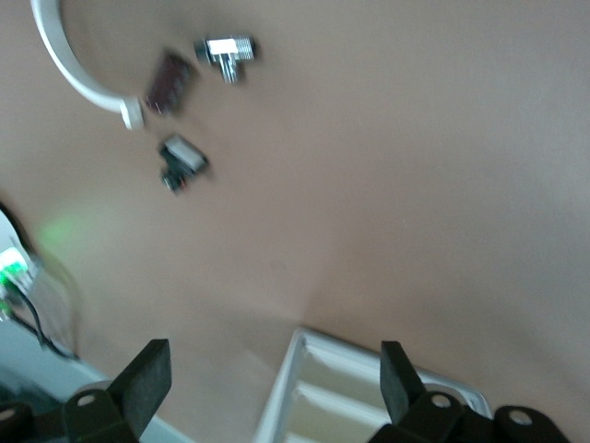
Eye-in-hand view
Operator: In the image, to point at the metal fitting at x=229, y=52, up or down for the end effector? Use a full sentence.
Robot: To aim directly at the metal fitting at x=229, y=52, the end effector must shift, in its own camera frame, up.
Operator: Relative to my fingertips, how far to the side is the small black switch at x=182, y=162? Use a full sentence.
Robot: To be in line with the small black switch at x=182, y=162, the fingertips should slide 4.8 inches to the left.
Operator: Give the horizontal offset in the image from the fingertips to the metal fitting at x=229, y=52. Use a full sentence.
Robot: Measured sideways from the fingers, the position of the metal fitting at x=229, y=52 is 2.2 inches to the left.
Operator: What's the image-vertical offset of the small black switch at x=182, y=162 from the gripper's line in the wrist camera? Use a full sentence.
Robot: The TCP, moving up or down in the tool frame to center on the small black switch at x=182, y=162, needs to go 4.4 inches up.
